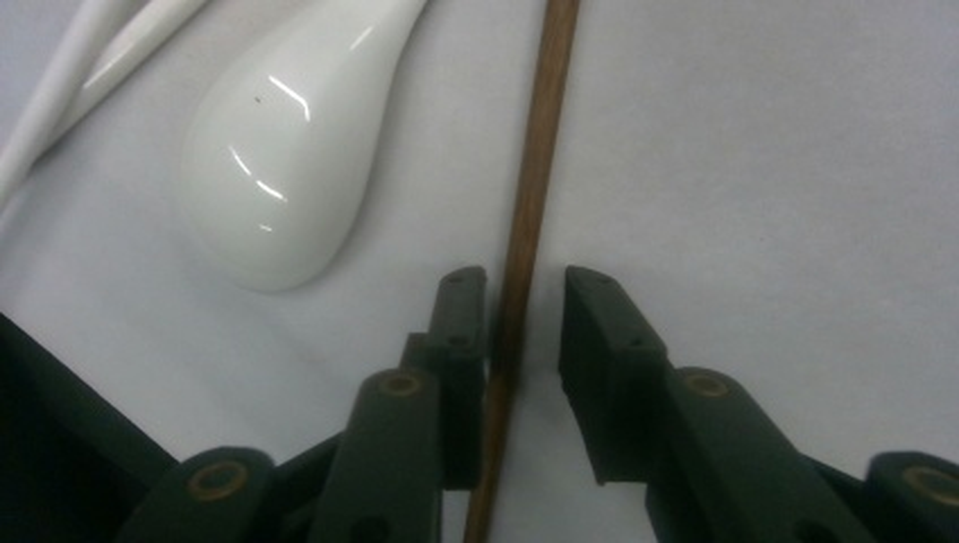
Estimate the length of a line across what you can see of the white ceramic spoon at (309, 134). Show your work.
True size: about 4.0 cm
Opposite edges: (205, 102), (371, 154)
Size in pixels = sqrt((371 - 205)^2 + (154 - 102)^2) = 174 px
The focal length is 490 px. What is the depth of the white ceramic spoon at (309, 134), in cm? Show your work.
Distance = focal length * true size / size in pixels = 490 * 4.0 / 174 = 11.3 cm
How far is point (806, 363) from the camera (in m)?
0.108
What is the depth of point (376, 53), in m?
0.107
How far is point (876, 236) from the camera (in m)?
0.104
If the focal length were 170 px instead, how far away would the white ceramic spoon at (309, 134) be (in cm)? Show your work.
Distance = focal length * true size / size in pixels = 170 * 4.0 / 174 = 3.9 cm
